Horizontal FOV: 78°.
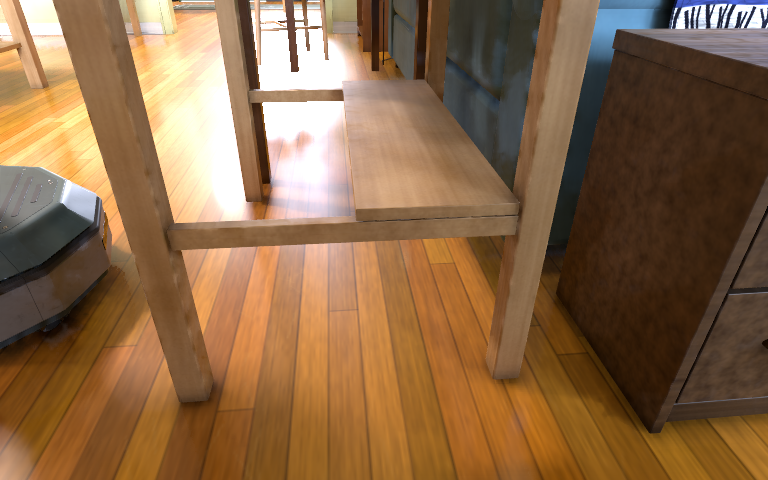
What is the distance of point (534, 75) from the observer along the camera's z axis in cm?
55.8

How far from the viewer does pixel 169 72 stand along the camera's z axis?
276.1cm

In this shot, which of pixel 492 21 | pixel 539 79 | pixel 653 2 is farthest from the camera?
pixel 492 21

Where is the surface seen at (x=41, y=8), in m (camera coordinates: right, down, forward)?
(-2.801, -1.893, 3.881)

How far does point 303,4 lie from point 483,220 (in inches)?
123.56

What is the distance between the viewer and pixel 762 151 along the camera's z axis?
0.484 metres

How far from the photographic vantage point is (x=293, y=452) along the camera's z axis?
659 millimetres

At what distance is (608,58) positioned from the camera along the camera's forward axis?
813 millimetres

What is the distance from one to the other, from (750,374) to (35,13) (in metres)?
5.100

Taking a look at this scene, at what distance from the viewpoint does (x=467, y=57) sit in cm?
120.6

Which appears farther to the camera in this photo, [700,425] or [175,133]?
[175,133]

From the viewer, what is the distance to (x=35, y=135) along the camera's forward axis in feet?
5.884

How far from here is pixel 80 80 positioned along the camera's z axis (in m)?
0.482

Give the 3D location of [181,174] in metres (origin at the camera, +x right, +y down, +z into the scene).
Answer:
(-0.634, -0.205, 1.486)

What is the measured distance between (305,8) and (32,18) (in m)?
2.457

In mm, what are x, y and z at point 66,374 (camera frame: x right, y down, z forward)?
(-521, 220, 778)

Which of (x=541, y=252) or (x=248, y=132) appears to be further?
(x=248, y=132)

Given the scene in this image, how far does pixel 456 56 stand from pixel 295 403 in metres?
1.024

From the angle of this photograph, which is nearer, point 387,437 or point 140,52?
point 387,437

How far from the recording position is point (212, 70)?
2.816 m

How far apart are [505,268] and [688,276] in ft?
0.741

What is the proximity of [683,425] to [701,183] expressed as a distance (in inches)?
14.67

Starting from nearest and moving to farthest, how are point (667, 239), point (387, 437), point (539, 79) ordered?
point (539, 79) → point (667, 239) → point (387, 437)
